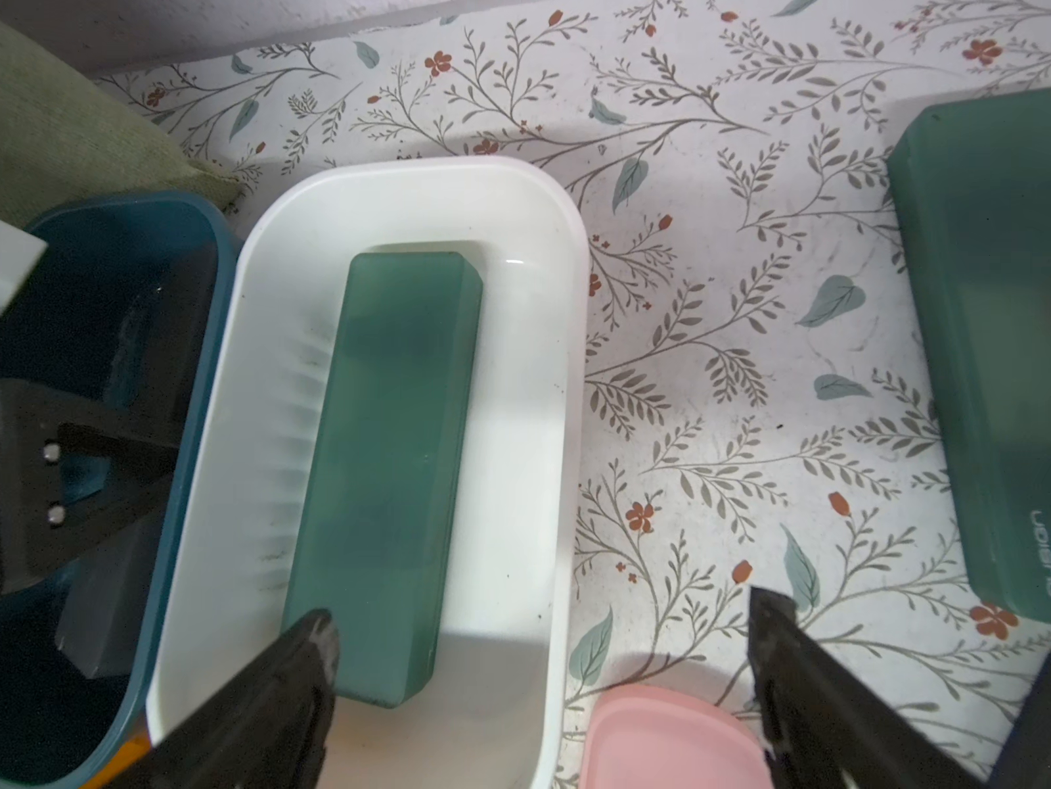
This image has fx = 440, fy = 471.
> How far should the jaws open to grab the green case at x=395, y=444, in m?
0.072 metres.
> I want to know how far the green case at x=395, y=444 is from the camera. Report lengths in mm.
212 millimetres.
